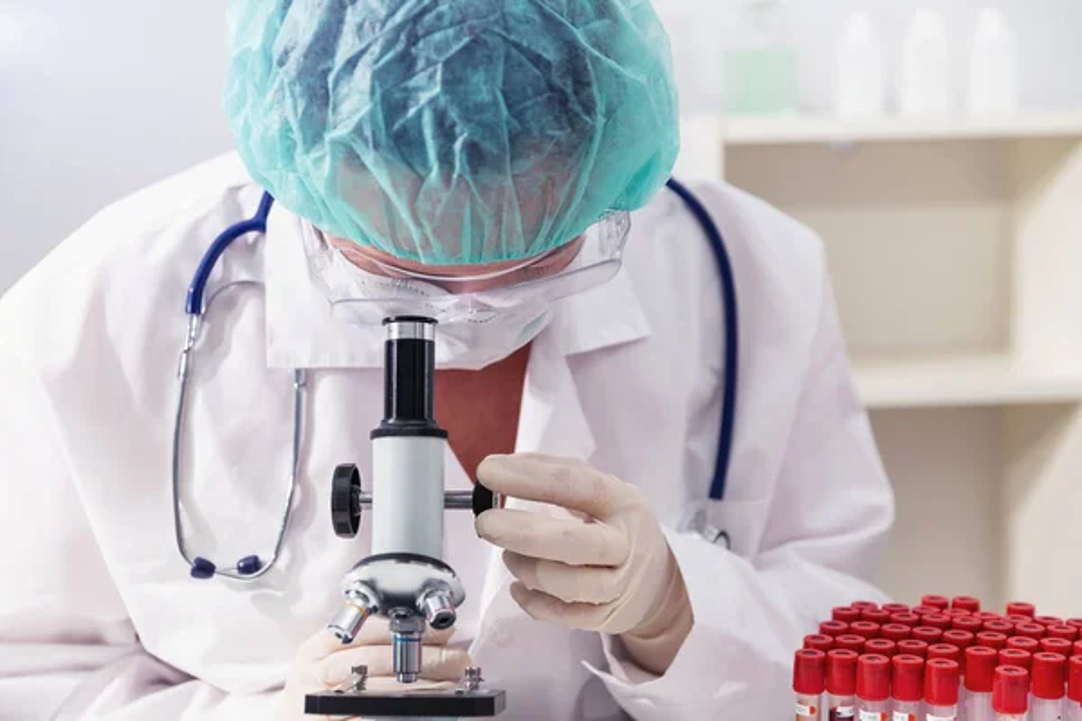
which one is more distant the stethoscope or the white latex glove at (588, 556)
The stethoscope is farther.
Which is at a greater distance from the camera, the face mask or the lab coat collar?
The lab coat collar, I'd say.
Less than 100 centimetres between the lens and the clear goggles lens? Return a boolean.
true
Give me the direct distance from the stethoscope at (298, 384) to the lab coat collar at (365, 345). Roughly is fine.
Somewhere around 4 centimetres.
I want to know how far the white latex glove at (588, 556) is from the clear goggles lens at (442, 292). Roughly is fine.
Close to 14 centimetres.
